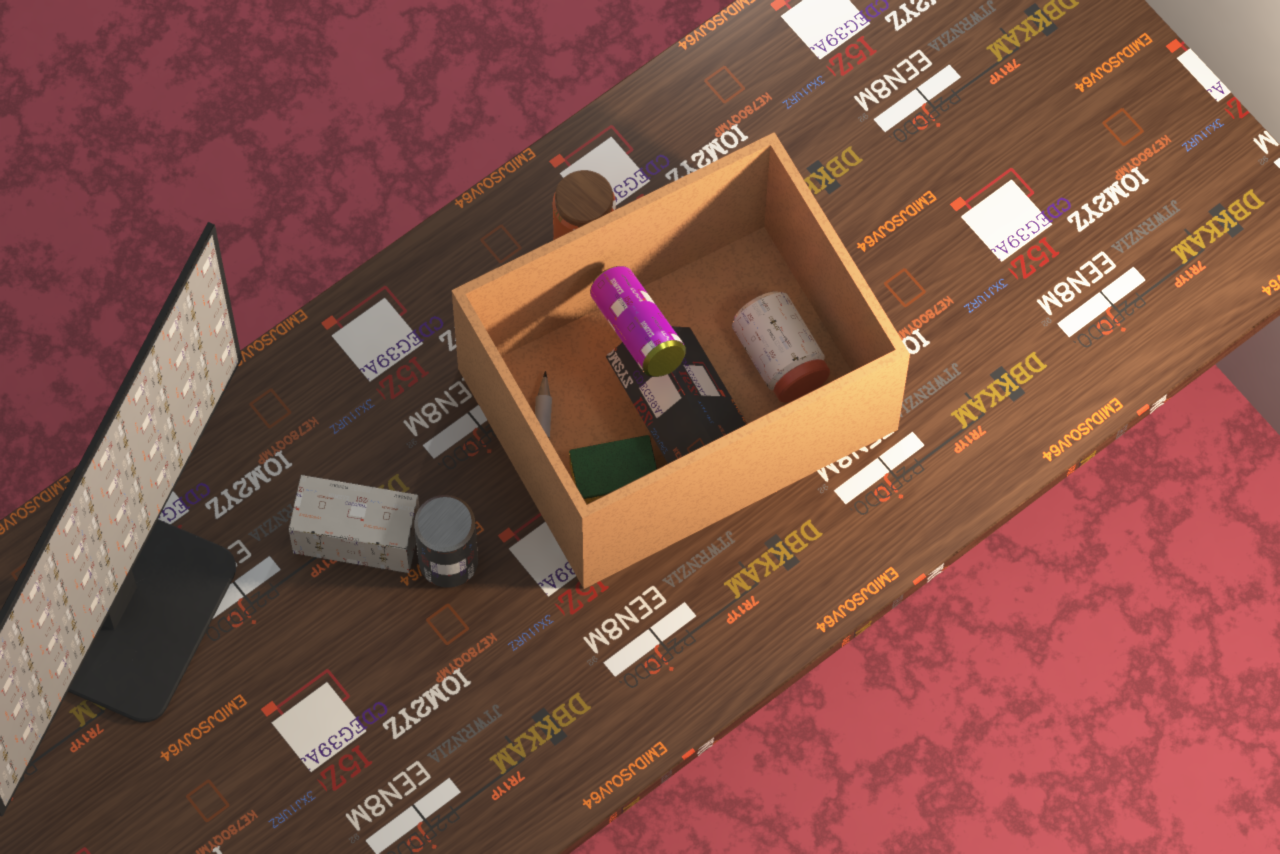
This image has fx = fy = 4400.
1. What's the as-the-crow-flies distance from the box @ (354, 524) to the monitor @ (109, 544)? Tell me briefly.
The distance is about 0.31 meters.
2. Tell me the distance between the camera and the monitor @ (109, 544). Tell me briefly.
4.64 meters from the camera.
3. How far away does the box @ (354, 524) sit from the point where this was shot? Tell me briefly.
Maybe 4.82 meters.
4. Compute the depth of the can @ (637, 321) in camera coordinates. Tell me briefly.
Looks like 4.81 meters.
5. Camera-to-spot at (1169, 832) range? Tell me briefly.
Depth: 5.44 meters.
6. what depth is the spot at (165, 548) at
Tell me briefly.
4.88 meters, roughly.
